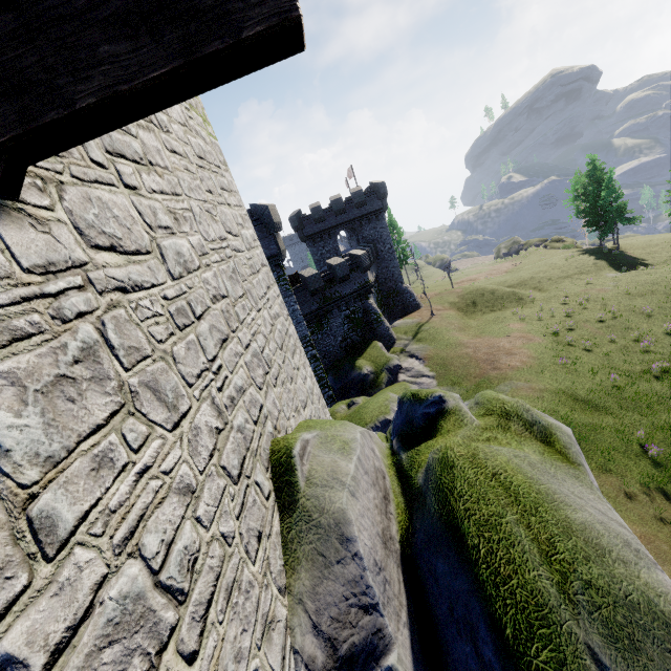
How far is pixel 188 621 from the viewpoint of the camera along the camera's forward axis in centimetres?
204

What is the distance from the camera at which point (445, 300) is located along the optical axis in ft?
136

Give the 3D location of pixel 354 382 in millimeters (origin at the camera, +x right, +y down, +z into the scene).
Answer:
(1704, 4098, 29469)

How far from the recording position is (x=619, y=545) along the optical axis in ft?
13.4

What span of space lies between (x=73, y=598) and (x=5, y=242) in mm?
1739

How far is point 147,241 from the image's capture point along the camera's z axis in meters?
3.08

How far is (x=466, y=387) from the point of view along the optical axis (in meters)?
24.7

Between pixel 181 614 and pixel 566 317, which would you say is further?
pixel 566 317

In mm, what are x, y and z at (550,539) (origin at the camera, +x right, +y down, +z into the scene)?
(2409, 2280, 3752)

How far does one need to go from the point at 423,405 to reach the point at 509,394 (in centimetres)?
1759

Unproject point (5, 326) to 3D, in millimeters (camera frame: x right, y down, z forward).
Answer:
(-1557, -42, 1584)

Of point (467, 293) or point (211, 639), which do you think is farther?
point (467, 293)

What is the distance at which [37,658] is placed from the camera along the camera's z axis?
50.3 inches

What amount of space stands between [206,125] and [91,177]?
527cm

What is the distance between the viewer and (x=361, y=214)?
39438mm

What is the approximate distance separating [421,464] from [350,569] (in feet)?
7.07

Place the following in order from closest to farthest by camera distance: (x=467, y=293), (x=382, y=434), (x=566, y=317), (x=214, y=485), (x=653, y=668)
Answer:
(x=214, y=485), (x=653, y=668), (x=382, y=434), (x=566, y=317), (x=467, y=293)

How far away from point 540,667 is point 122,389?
4.16 metres

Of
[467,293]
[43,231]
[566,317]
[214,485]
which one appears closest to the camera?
[43,231]

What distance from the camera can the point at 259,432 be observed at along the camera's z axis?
4.11 metres

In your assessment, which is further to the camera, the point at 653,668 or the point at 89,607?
the point at 653,668

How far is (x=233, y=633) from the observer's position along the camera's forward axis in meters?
2.40

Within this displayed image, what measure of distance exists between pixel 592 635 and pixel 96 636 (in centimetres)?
419
